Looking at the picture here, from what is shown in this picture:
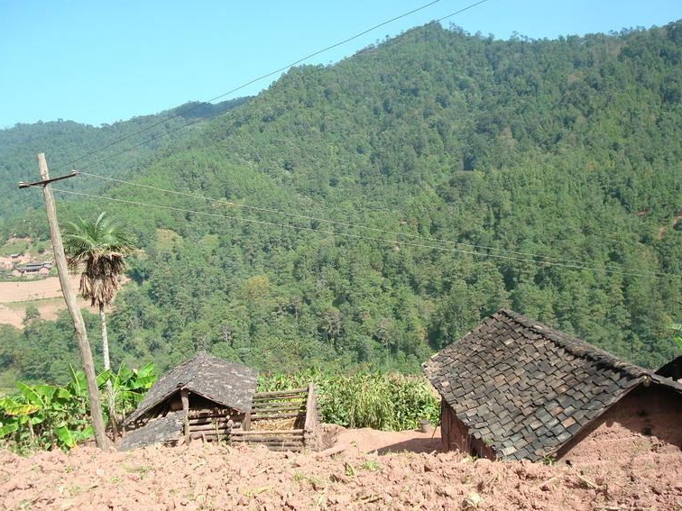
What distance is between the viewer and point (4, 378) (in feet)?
187

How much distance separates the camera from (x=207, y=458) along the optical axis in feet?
27.8

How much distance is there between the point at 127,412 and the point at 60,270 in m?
7.69

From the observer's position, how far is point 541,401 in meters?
9.60

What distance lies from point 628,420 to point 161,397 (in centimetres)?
1029

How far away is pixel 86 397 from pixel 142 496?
378 inches

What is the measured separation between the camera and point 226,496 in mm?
6855

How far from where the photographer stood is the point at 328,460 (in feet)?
27.0

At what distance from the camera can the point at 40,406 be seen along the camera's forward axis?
13060 millimetres

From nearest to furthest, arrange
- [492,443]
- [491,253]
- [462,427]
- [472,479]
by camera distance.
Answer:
[472,479]
[492,443]
[462,427]
[491,253]

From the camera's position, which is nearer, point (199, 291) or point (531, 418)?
point (531, 418)

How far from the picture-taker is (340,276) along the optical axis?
7224 cm

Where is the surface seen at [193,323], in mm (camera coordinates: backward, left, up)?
(-66934, 16003, -7351)

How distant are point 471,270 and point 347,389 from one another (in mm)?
48642

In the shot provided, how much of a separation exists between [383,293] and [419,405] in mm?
48618

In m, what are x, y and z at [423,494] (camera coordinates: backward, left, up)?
(-6.70, -0.90, -2.60)

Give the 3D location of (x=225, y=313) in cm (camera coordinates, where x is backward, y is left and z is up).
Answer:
(-6643, 1239, -623)

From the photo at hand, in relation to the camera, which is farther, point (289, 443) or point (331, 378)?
point (331, 378)

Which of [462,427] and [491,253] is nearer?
[462,427]

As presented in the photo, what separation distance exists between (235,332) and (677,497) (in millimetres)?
57392

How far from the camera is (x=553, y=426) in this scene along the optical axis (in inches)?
348

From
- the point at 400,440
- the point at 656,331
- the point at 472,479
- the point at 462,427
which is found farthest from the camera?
the point at 656,331

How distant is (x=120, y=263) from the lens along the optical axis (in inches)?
838
